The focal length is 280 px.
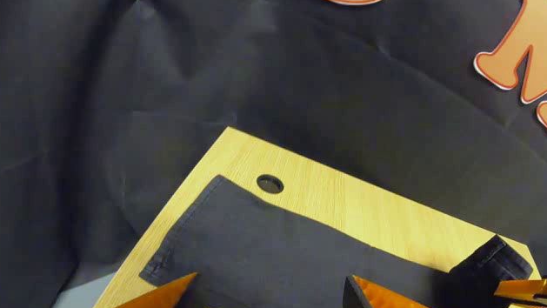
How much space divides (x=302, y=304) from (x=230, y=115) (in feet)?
1.847

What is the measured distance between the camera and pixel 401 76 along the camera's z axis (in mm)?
525

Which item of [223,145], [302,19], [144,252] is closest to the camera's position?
[144,252]

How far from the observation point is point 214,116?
29.31 inches

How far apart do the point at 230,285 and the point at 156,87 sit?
580mm

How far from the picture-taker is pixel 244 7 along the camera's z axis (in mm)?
560

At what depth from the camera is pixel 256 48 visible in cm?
61.4

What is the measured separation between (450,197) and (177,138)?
779mm

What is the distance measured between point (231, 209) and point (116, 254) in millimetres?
733

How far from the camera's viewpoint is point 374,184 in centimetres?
68.4

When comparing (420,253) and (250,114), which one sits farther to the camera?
(250,114)

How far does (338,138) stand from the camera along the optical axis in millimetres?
658

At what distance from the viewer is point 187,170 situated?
813mm

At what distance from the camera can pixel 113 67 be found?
56.7 cm

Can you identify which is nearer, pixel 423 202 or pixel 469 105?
pixel 469 105

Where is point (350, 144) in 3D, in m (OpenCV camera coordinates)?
(0.185, -0.026, 0.655)

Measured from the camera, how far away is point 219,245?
0.381 m

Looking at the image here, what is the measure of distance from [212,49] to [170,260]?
548mm

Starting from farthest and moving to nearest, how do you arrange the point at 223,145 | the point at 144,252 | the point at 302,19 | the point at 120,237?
the point at 120,237 > the point at 223,145 > the point at 302,19 > the point at 144,252

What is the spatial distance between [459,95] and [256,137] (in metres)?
0.506

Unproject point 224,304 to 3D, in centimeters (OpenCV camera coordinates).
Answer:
(-6.3, 21.4, 30.0)

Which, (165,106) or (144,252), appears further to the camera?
(165,106)

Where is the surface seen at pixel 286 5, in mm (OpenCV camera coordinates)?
(27, -376, 539)
